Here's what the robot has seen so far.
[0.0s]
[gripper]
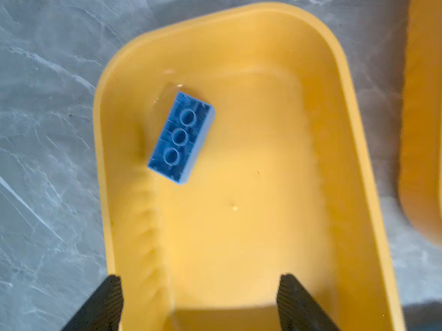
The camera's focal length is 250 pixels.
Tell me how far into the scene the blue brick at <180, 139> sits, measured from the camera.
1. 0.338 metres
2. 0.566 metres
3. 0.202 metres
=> 3
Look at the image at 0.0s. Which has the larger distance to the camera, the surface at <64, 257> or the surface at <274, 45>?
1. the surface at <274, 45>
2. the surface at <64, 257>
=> 2
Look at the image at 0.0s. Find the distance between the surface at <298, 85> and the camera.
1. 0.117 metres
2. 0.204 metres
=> 2
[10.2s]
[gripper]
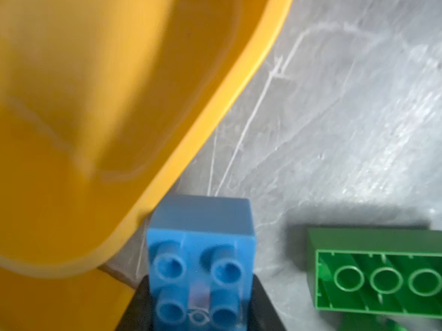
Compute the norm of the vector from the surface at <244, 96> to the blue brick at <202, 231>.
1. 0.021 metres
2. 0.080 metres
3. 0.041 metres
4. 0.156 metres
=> 2
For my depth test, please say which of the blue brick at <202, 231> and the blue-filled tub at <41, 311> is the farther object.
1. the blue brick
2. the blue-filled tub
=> 2
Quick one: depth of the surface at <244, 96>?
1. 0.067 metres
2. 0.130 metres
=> 2
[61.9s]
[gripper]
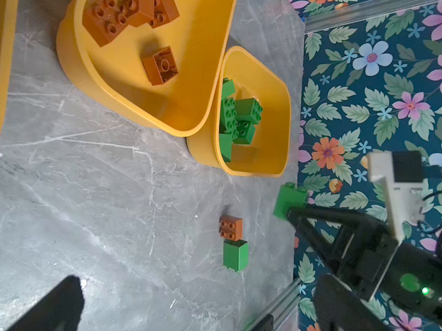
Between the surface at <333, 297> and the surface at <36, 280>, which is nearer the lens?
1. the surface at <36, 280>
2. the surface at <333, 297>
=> 2
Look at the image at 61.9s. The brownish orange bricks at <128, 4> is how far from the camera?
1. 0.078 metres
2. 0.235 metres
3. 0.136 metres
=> 2
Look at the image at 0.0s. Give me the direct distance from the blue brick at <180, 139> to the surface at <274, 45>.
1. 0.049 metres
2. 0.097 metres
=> 2
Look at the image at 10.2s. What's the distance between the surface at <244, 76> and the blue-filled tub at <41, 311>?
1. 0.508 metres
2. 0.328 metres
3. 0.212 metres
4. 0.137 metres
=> 4
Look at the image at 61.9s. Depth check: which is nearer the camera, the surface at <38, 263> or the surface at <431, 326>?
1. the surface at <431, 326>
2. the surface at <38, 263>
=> 2
